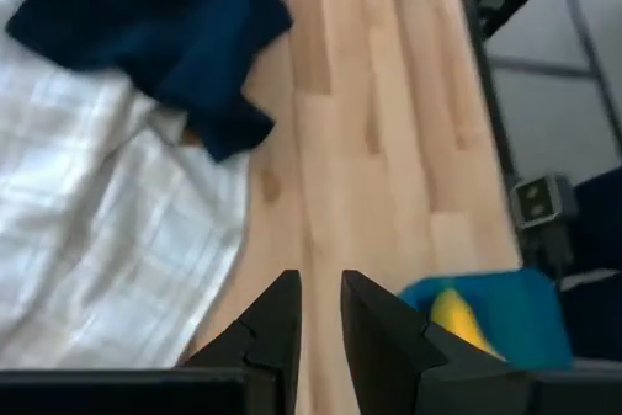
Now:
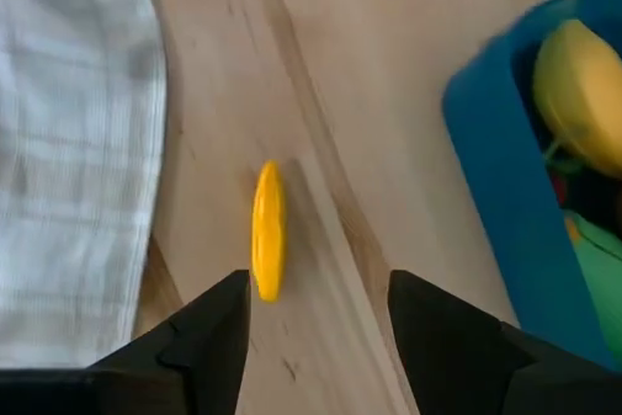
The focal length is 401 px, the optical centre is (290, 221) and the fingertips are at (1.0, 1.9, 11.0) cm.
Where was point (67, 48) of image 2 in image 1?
[197, 216]
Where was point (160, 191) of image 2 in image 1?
[209, 309]
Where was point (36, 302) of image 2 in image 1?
[110, 350]
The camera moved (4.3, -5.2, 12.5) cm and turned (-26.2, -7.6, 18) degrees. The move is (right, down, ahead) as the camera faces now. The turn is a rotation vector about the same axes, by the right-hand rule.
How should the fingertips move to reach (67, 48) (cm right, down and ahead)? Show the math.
In image 1: (197, 216)
Lens distortion: small
Without the rotation = (197, 216) rotated by (26.2, 7.6, -18) degrees = (218, 48)
Shift in x = 218 - 67 = 151 px
Pixels from centre = 218 - 290 = -72 px
Depth = (focal length × move right - pixels from centre × move ahead) / shift = (401 × 4.3 - (-72) × 12.5) / 151 = (1724.3 - (-900)) / 151 = 2624.3 / 151 = 17.4 cm
Right of the camera ≈ -9.8 cm
Down from the camera ≈ -7.6 cm
Offset = (right, down, depth) - fingertips = (-9.8, -7.6, 17.4) - (1.0, 1.9, 11.0) = (-10.8, -9.5, 6.4) cm
Would closing now pinch that exact spot? no
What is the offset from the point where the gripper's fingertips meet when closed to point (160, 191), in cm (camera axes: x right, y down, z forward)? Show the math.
In image 1: (209, 309)
Lens distortion: small
Without the rotation = (209, 309) rotated by (26.2, 7.6, -18) degrees = (265, 137)
Shift in x = 265 - 160 = 105 px
Pixels from centre = 265 - 290 = -25 px
Depth = (focal length × move right - pixels from centre × move ahead) / shift = (401 × 4.3 - (-25) × 12.5) / 105 = (1724.3 - (-312.5)) / 105 = 2036.8 / 105 = 19.4 cm
Right of the camera = (x - centre x) × depth / focal length = (160 - 290) × 19.4 / 401 = -6.3 cm
Down from the camera = (y - centre y) × depth / focal length = (191 - 221) × 19.4 / 401 = -1.5 cm
Offset = (right, down, depth) - fingertips = (-6.3, -1.5, 19.4) - (1.0, 1.9, 11.0) = (-7.3, -3.4, 8.4) cm
Would closing now pinch that exact spot? no
